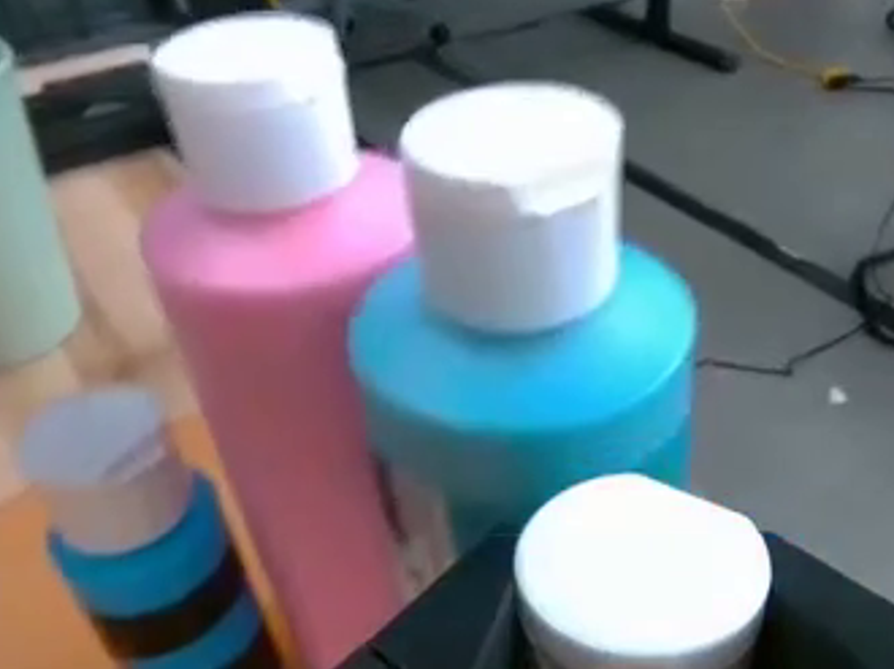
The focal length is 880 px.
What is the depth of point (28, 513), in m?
0.195
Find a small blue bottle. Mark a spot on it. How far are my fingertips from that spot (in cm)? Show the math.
Where the fingertips would meet: pixel (641, 564), depth ≈ 10.9 cm
Small blue bottle: pixel (524, 331), depth ≈ 11.1 cm
Ahead = object depth - fingertip depth = 11.1 - 10.9 = 0.2 cm
Right of the fingertips ≈ -1.5 cm
Down from the fingertips ≈ -2.9 cm
Total distance = √(ahead² + right² + down²) = √(0.2² + (-1.5)² + (-2.9)²) = 3.3 cm
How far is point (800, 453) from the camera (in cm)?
151.8
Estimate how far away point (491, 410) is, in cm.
11.0
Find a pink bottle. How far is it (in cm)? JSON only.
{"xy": [277, 234], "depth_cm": 13.6}
